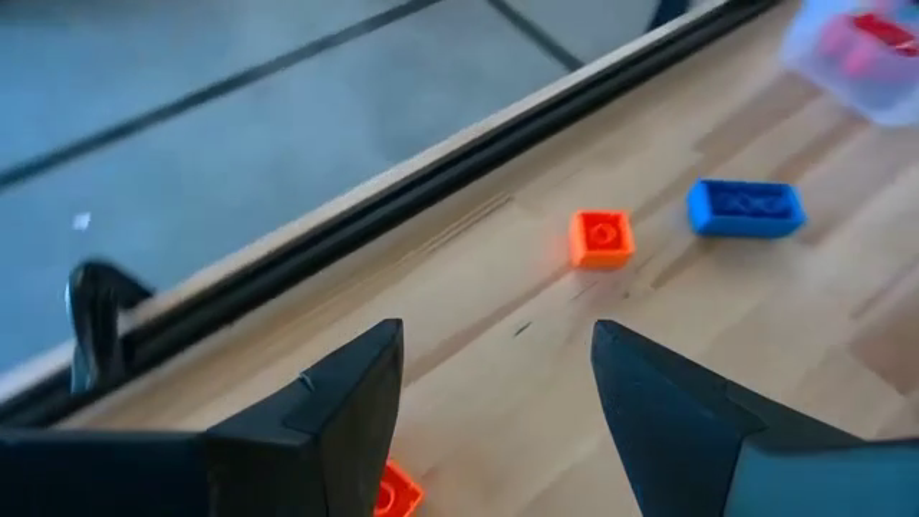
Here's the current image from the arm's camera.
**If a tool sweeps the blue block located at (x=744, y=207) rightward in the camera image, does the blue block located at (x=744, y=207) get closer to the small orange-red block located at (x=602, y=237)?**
no

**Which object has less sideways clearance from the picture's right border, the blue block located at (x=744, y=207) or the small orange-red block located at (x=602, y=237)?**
the blue block

